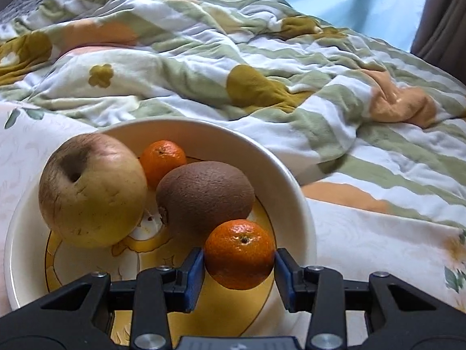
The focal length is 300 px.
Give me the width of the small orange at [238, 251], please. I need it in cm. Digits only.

3.1

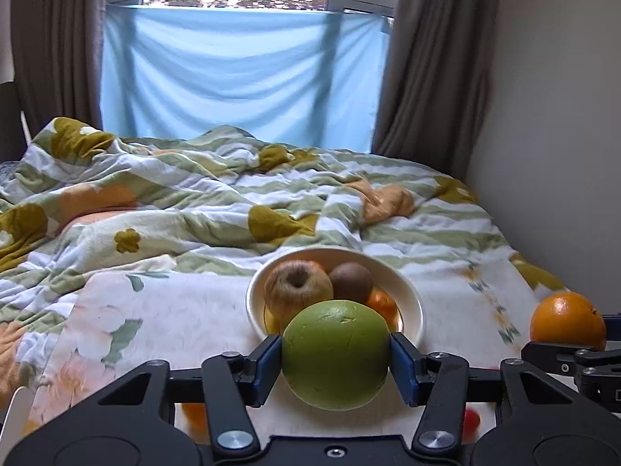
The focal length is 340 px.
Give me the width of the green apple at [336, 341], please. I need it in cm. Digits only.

4.1

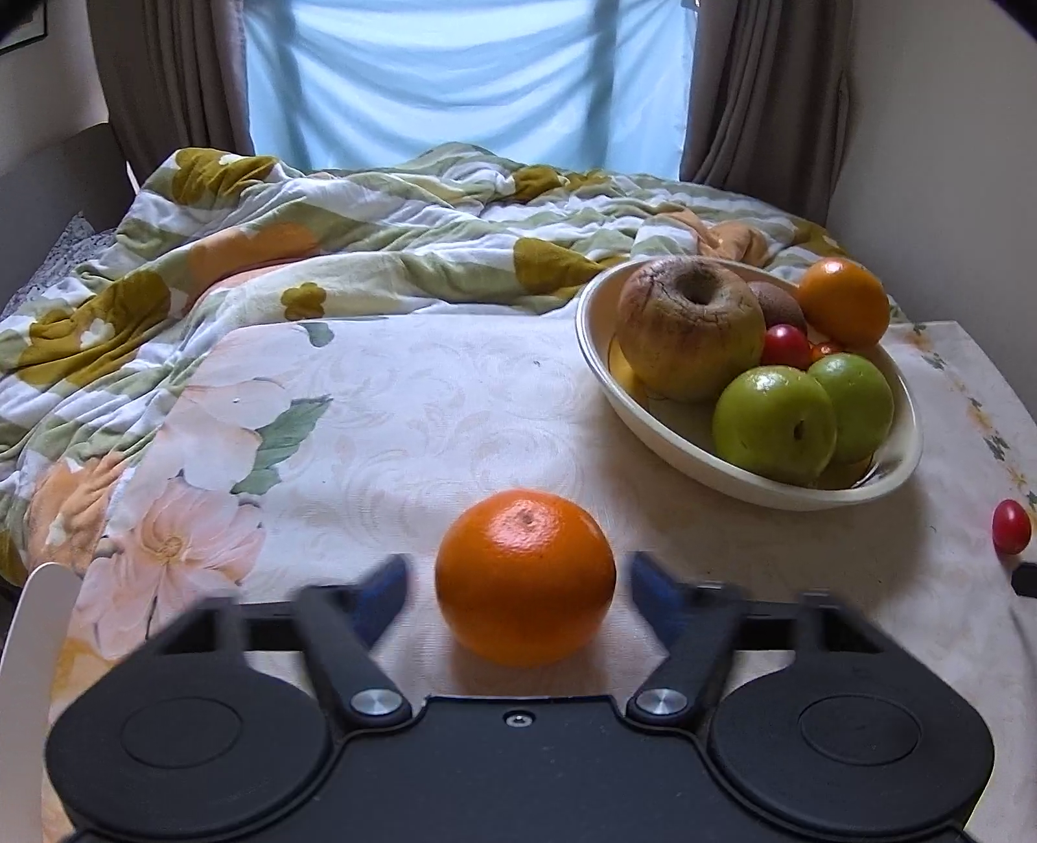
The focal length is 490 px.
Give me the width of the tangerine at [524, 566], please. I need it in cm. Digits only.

5.3

